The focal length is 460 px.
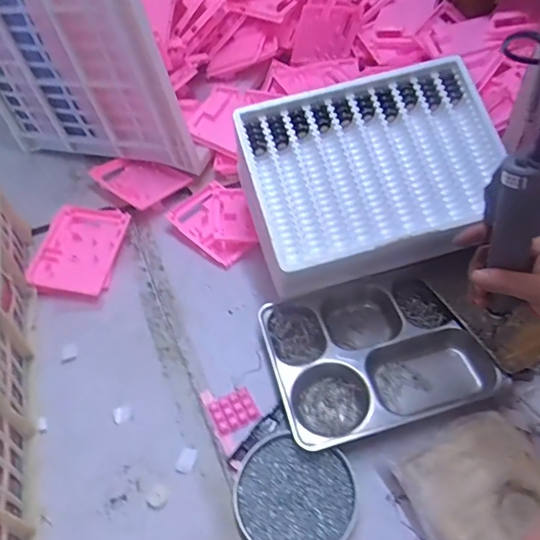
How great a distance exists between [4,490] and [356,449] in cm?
39.1

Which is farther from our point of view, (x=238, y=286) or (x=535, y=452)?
(x=238, y=286)

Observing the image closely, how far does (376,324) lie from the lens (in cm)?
69.2

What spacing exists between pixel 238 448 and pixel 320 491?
11.3 cm

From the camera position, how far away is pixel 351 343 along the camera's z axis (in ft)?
2.204

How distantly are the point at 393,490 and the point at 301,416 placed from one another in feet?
0.449

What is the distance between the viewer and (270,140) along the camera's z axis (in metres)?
0.656

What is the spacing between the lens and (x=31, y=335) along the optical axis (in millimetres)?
697

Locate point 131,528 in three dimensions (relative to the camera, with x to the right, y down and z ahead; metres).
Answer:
(-0.156, 0.291, 0.520)

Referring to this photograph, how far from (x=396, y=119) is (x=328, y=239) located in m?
0.209

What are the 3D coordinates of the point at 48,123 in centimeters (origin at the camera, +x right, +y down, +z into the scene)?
(-44.7, -29.6, 92.8)

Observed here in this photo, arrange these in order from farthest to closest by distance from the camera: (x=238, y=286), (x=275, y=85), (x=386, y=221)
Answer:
(x=275, y=85) > (x=238, y=286) > (x=386, y=221)

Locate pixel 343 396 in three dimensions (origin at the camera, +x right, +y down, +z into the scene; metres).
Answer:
(0.097, 0.167, 0.610)

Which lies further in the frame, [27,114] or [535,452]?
[27,114]

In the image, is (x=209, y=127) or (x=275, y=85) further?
(x=275, y=85)

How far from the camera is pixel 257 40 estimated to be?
3.568ft

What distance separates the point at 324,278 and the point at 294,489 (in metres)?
0.290

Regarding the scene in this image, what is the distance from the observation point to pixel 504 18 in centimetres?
90.6

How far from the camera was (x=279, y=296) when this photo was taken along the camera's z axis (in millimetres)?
706

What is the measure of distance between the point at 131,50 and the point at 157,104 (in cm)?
9.6

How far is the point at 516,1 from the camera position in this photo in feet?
3.282

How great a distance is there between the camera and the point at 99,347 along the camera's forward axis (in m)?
0.687

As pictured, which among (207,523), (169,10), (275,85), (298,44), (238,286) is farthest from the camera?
(298,44)
